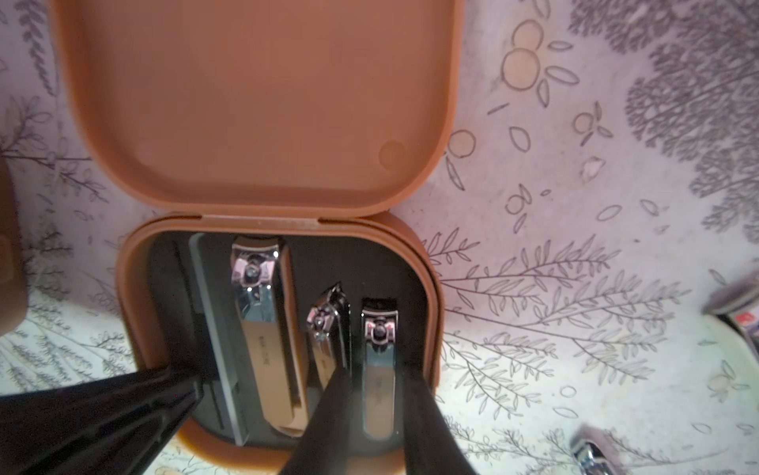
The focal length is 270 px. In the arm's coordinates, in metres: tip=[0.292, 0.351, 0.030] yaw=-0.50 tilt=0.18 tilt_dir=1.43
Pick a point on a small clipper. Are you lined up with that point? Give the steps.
Small clipper: pixel (378, 314)
Where the gripper would land: (377, 378)
Gap right in the image ≈ 0.000 m
Gap up in the image ≈ 0.024 m
Image right, in the arm's axes = (cos(yaw), sin(yaw)) = (cos(-0.50), sin(-0.50)) = (0.878, -0.479)
Image up, in the arm's axes = (-sin(yaw), cos(yaw)) = (0.479, 0.878)
Move = gap right * image right + gap up * image up = 0.000 * (0.878, -0.479) + 0.024 * (0.479, 0.878) = (0.011, 0.021) m
Goal = tip + move = (0.292, 0.351) + (0.011, 0.021) = (0.303, 0.372) m
Length of the move = sqrt(0.011^2 + 0.021^2) = 0.024 m
Lined up (within 0.02 m)? 0.024 >= 0.02, so no
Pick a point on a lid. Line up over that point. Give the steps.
Lid: pixel (262, 107)
Where the gripper would land: (377, 378)
Gap right in the image ≈ -0.035 m
Gap up in the image ≈ 0.086 m
Image right, in the arm's axes = (cos(yaw), sin(yaw)) = (cos(-0.50), sin(-0.50)) = (0.878, -0.479)
Image up, in the arm's axes = (-sin(yaw), cos(yaw)) = (0.479, 0.878)
Move = gap right * image right + gap up * image up = -0.035 * (0.878, -0.479) + 0.086 * (0.479, 0.878) = (0.010, 0.092) m
Goal = tip + move = (0.292, 0.351) + (0.010, 0.092) = (0.302, 0.443) m
Length of the move = sqrt(0.010^2 + 0.092^2) = 0.093 m
Lined up before moving (within 0.02 m)? 0.093 >= 0.02, so no
